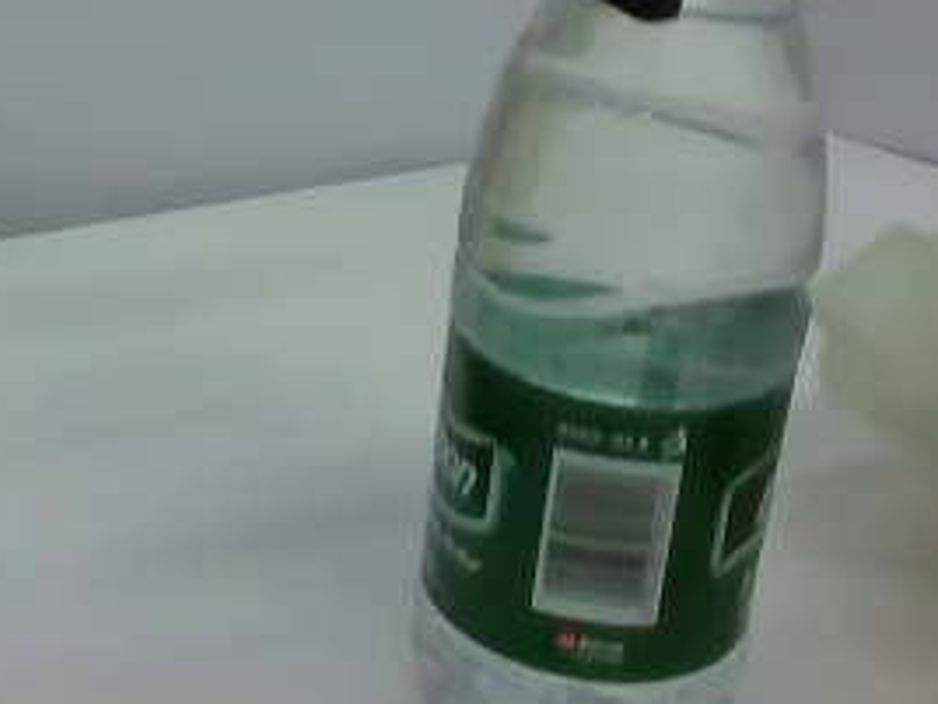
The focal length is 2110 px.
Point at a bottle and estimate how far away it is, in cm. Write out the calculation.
Pixel: (645, 204)
Edges: (456, 266), (803, 329)
Apparent span = sqrt((803 - 456)^2 + (329 - 266)^2) = 353 px
Physical span: about 5.9 cm
Depth = focal length * physical span / apparent span = 2110 * 5.9 / 353 = 35.3 cm
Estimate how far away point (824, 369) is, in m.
0.49
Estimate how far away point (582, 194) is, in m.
0.34
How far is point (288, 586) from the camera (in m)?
0.52
